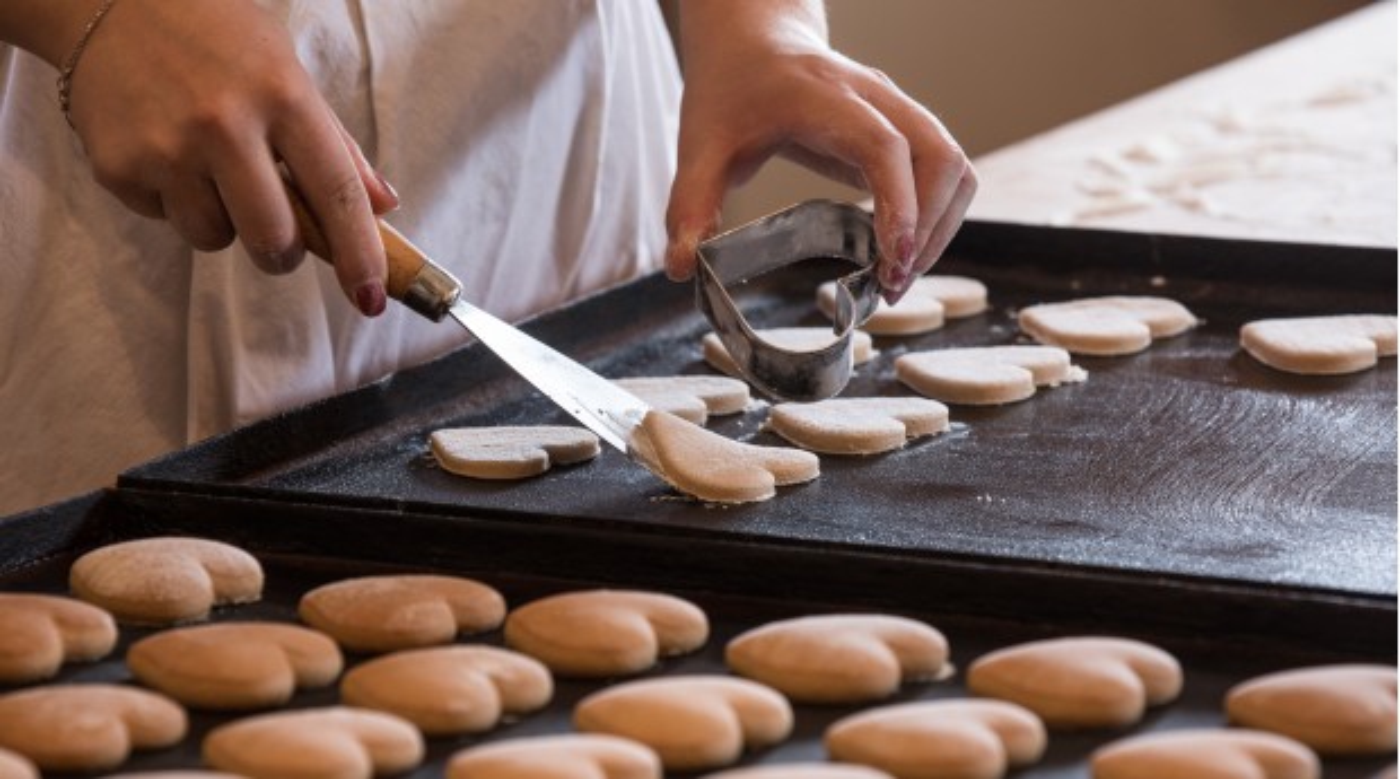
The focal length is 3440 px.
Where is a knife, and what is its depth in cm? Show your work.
Position in the image: (495, 333)
Opposite edges: (287, 193), (635, 427)
Size in the image = √((635 − 287)² + (427 − 193)²) = 419 px
Physical size ≈ 15.1 cm
Distance = focal length × physical size ÷ size in the image = 3440 × 15.1 ÷ 419 = 124.0 cm
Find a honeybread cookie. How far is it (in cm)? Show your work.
Position in the image: (841, 655)
Opposite edges: (725, 658), (947, 653)
Size in the image = √((947 − 725)² + (658 − 653)²) = 222 px
Physical size ≈ 6.8 cm
Distance = focal length × physical size ÷ size in the image = 3440 × 6.8 ÷ 222 = 105.4 cm
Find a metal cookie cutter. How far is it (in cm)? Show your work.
Position in the image: (777, 254)
Opposite edges: (771, 394), (809, 202)
Size in the image = √((809 − 771)² + (394 − 202)²) = 196 px
Physical size ≈ 7.4 cm
Distance = focal length × physical size ÷ size in the image = 3440 × 7.4 ÷ 196 = 129.9 cm
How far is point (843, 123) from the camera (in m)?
1.303
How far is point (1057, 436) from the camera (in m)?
1.301
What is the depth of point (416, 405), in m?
1.350
